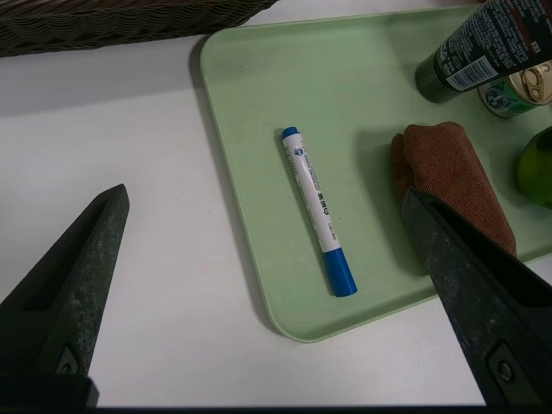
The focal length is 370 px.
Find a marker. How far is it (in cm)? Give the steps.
Location: (317, 207)
Edge pixels: (285, 129), (347, 296)
Apparent span = sqrt((347 - 285)**2 + (296 - 129)**2) = 178 px
True span ~ 14.4 cm
Depth = focal length * true span / apparent span = 370 * 14.4 / 178 = 29.9 cm
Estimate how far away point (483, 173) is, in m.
0.302
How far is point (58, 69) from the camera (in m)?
0.291
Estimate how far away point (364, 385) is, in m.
0.297
